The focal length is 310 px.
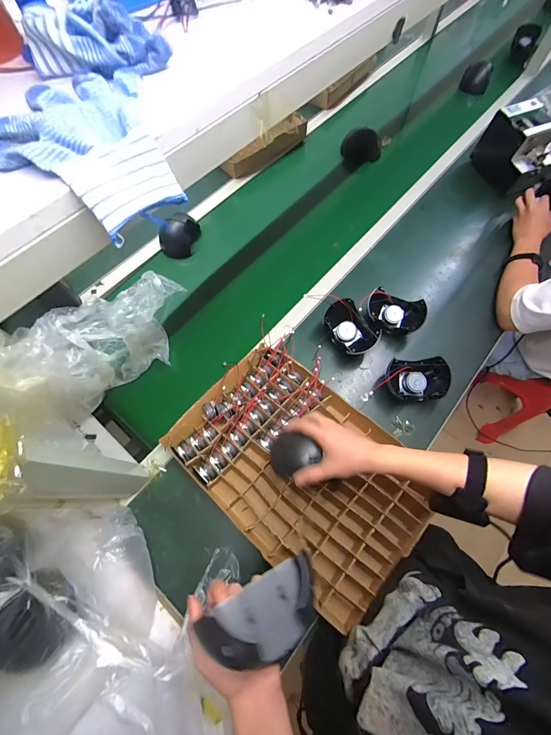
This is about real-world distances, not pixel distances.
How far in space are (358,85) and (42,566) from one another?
68.04 inches

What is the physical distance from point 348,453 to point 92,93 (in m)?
0.489

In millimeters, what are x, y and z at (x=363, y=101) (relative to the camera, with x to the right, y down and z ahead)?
(370, -1115, 1294)

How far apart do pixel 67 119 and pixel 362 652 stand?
65.0cm

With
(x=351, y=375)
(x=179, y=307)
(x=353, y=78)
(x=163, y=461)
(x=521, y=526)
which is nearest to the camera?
(x=521, y=526)

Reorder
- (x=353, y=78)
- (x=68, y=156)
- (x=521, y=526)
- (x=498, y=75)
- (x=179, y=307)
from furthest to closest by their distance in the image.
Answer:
1. (x=498, y=75)
2. (x=353, y=78)
3. (x=179, y=307)
4. (x=521, y=526)
5. (x=68, y=156)

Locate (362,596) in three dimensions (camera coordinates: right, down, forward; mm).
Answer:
(156, 408, 551)

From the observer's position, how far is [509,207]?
0.984 metres

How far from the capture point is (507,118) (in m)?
0.856

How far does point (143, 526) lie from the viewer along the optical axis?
23.68 inches

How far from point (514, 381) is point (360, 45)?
41.69 inches

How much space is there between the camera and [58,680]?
422 mm

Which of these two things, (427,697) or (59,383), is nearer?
(427,697)

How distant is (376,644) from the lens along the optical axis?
0.390 m

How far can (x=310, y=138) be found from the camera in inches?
43.38

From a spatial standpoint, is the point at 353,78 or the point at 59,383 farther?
the point at 353,78

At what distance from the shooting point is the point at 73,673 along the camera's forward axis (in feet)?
1.428

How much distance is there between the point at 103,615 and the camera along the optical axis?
0.485 metres

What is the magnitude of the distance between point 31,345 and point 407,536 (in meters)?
0.830

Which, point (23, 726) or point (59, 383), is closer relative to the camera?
point (23, 726)

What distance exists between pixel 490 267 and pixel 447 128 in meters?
0.993

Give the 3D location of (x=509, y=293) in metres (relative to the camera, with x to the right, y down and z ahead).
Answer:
(0.566, -0.180, 0.749)

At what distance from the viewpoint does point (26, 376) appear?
0.649m
